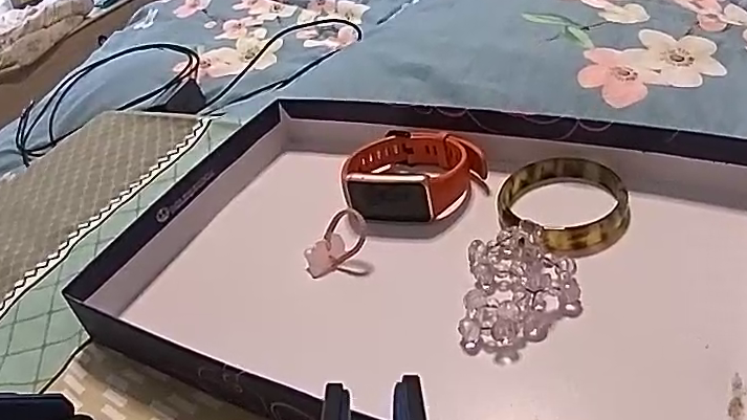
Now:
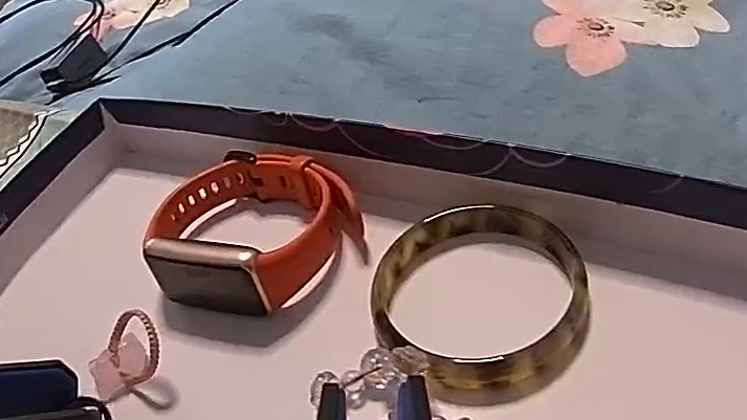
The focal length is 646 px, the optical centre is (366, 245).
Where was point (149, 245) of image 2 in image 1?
[350, 177]
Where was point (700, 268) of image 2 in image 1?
[694, 188]
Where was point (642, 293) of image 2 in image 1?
[660, 203]
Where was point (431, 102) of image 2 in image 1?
hidden
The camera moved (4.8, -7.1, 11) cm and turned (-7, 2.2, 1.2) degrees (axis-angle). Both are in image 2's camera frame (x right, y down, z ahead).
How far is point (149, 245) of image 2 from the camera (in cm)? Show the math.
Match in image 1: (350, 177)
Lens distortion: too large to triangulate
Estimated depth ≈ 19.7 cm
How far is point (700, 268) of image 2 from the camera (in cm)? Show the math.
Match in image 1: (694, 188)
Lens distortion: too large to triangulate
Estimated depth ≈ 16.9 cm
